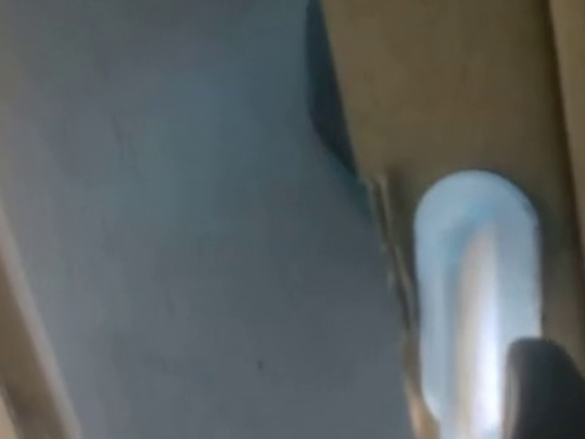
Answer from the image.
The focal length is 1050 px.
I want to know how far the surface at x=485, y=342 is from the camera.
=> 13cm
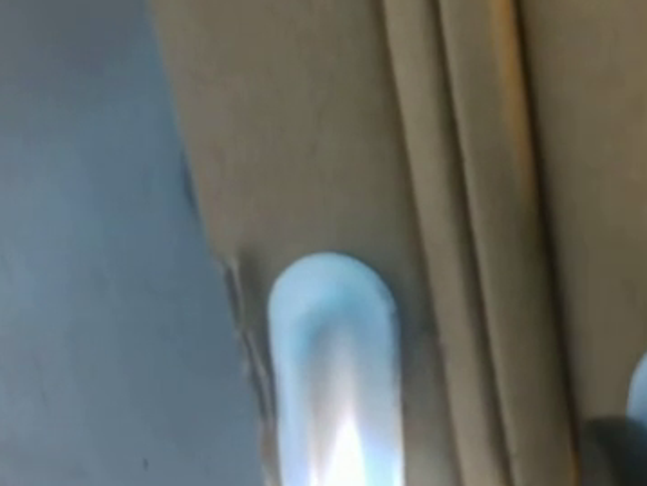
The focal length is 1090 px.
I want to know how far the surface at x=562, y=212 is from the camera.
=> 11cm
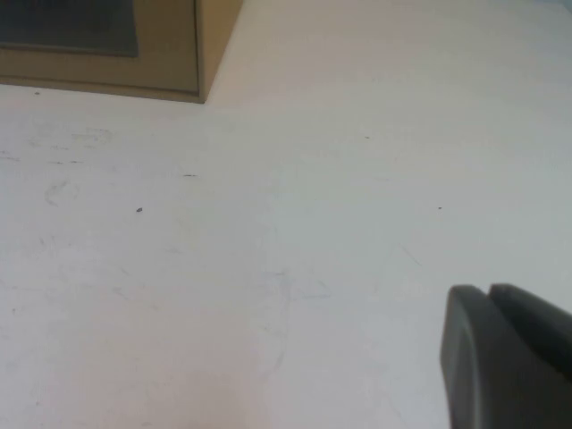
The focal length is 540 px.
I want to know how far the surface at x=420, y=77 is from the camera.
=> 49cm
